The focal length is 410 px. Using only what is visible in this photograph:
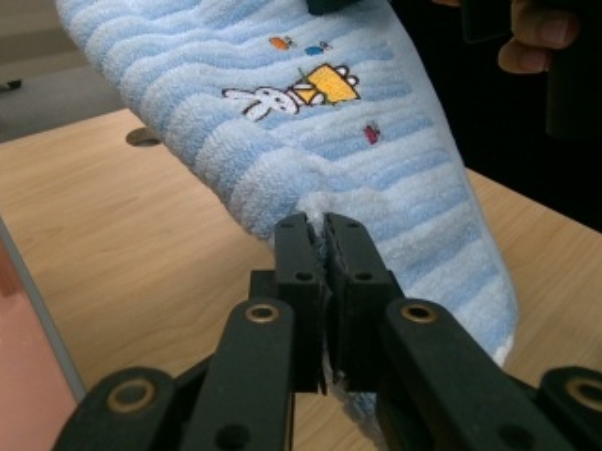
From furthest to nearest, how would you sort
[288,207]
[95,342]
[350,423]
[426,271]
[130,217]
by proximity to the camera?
[130,217] > [95,342] > [350,423] > [426,271] > [288,207]

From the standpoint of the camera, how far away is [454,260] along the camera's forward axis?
0.548 feet

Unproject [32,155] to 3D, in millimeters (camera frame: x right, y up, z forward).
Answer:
(-296, 78, 430)

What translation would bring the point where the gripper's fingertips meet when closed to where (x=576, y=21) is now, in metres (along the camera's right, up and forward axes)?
(0.111, 0.092, 0.062)

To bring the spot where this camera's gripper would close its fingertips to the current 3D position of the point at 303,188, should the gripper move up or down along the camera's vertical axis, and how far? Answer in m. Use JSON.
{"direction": "up", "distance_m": 0.018}

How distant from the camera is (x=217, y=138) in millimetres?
125

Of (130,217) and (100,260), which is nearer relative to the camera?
(100,260)

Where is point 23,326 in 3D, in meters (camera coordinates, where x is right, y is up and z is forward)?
(-0.192, -0.070, 0.269)

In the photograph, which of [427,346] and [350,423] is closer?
[427,346]

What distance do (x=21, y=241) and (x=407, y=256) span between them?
1.089 feet

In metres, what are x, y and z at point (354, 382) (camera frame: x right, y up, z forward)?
(0.011, -0.032, 0.083)

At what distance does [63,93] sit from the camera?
1.816 m

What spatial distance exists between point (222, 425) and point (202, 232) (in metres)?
0.322

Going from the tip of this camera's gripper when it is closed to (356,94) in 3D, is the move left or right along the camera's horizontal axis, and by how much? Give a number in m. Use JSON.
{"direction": "right", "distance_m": 0.021}

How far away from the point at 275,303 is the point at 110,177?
15.51 inches

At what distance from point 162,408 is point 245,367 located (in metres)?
0.012

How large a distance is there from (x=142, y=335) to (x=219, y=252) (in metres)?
0.094

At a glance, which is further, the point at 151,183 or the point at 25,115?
the point at 25,115

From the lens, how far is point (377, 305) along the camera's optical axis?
0.255 feet

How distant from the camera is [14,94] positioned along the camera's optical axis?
176.9cm

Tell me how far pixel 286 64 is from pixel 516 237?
0.308 m

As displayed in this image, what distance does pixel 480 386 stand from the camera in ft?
0.184

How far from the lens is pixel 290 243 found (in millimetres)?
91

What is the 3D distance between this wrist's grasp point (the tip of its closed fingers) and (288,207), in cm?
1.4

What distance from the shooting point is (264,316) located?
0.229 feet

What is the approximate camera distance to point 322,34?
0.186m

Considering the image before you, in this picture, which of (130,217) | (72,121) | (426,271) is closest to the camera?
(426,271)
